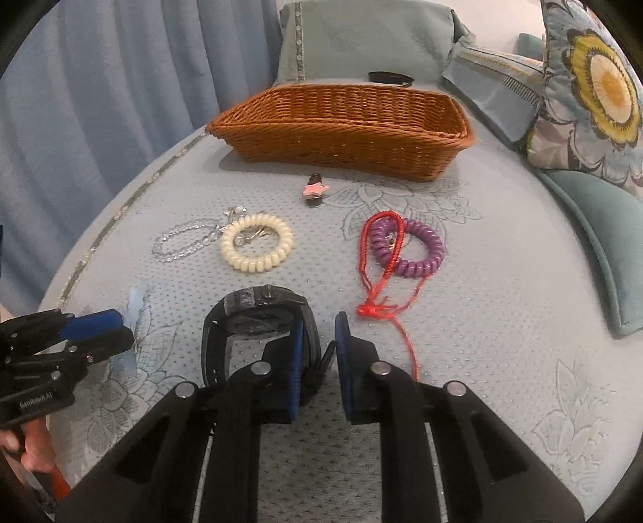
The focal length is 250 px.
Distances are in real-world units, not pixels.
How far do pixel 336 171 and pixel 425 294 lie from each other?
0.529ft

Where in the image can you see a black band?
[390,77]

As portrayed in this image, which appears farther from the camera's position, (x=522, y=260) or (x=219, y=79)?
(x=219, y=79)

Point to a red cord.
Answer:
(377, 278)

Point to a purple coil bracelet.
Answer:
[418, 252]

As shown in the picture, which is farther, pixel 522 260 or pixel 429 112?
pixel 429 112

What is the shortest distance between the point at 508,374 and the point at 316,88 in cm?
41.9

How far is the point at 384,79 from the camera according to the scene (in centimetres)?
74.8

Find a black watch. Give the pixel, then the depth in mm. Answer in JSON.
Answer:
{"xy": [257, 318], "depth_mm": 114}

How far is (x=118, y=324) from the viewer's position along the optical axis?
149 mm

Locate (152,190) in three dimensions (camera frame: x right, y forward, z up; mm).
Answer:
(-248, 295, 104)

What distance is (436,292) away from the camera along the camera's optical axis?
14.9 centimetres

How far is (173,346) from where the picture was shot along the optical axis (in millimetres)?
141

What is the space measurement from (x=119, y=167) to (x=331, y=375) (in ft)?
2.110

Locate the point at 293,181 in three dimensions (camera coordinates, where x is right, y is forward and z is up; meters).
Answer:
(-0.028, 0.245, 0.082)

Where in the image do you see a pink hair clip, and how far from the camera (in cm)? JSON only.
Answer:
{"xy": [315, 191], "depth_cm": 20.7}

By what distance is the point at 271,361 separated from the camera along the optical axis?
8.4cm

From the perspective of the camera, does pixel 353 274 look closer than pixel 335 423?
No

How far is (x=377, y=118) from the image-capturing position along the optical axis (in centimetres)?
31.5

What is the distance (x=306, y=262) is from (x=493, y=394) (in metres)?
0.152

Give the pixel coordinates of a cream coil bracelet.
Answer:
[257,248]

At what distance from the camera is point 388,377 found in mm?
74

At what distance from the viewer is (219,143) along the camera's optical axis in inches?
14.32
